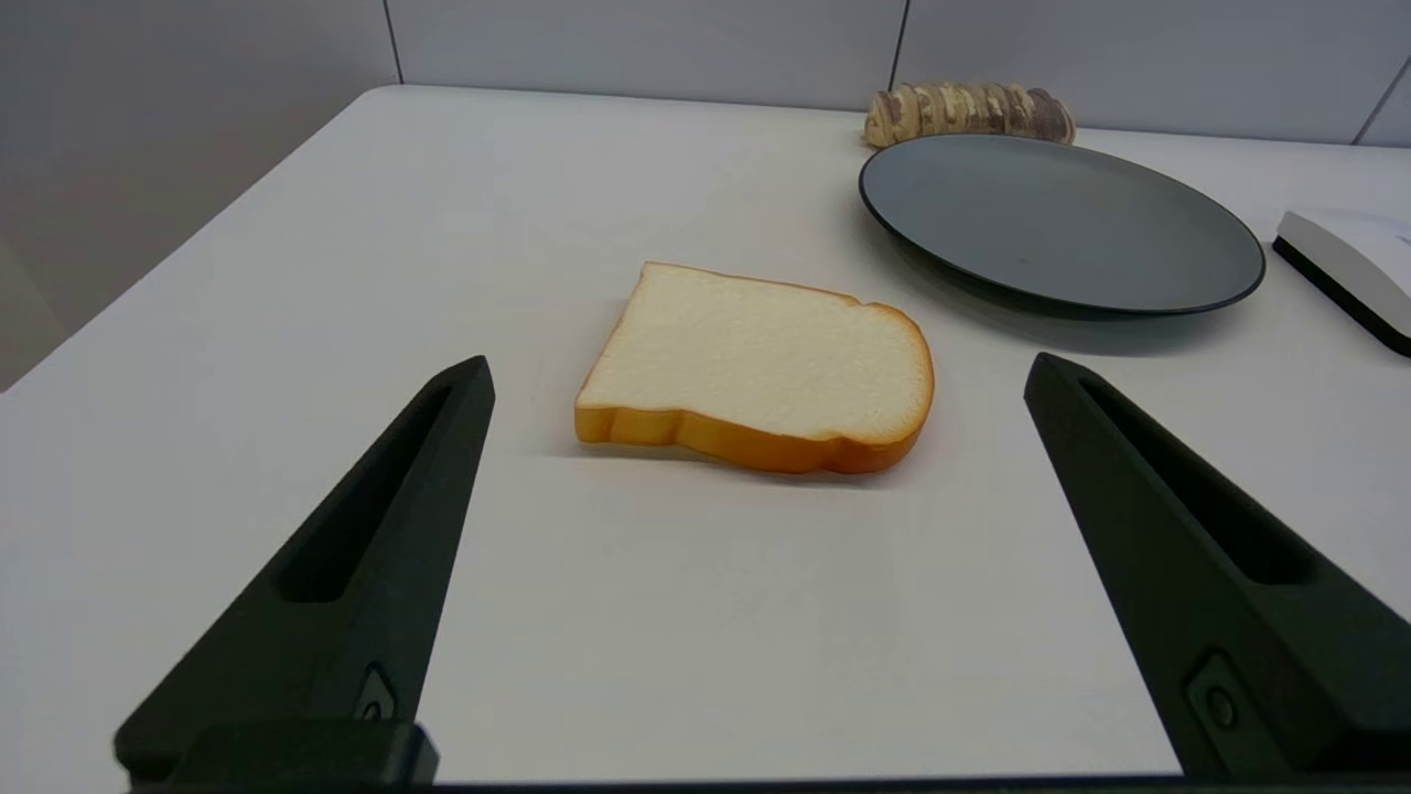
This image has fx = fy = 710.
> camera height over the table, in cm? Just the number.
19.9
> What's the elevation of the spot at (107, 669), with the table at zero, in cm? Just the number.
0.0
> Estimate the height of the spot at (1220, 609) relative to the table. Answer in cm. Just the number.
13.5
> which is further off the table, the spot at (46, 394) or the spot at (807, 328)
spot at (807, 328)
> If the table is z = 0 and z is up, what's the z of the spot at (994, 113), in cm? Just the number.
3.2
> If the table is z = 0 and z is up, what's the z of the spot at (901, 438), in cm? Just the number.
1.8
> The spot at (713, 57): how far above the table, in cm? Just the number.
3.4
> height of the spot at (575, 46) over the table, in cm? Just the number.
3.6
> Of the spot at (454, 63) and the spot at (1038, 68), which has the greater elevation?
spot at (1038, 68)
